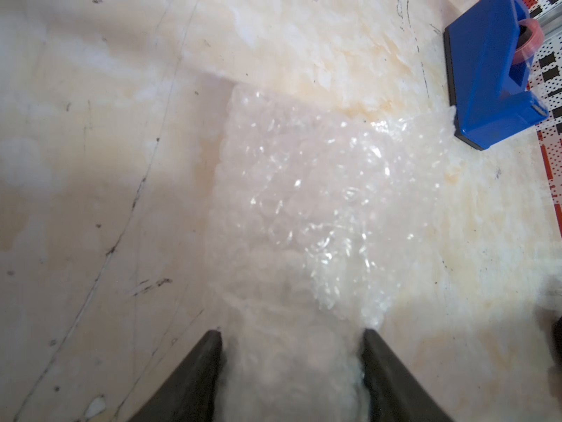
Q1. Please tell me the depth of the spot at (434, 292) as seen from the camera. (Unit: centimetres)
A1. The spot at (434, 292) has a depth from the camera of 20.2 centimetres.

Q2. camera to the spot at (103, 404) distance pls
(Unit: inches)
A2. The camera sees the spot at (103, 404) at a depth of 3.8 inches.

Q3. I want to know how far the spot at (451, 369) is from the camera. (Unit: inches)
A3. The spot at (451, 369) is at a depth of 7.7 inches.

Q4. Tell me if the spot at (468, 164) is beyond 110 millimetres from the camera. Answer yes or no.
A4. yes

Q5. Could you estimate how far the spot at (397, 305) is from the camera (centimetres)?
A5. Seen from the camera, the spot at (397, 305) lies at a depth of 17.9 centimetres.

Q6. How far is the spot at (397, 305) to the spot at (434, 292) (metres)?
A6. The distance of the spot at (397, 305) from the spot at (434, 292) is about 0.050 metres.

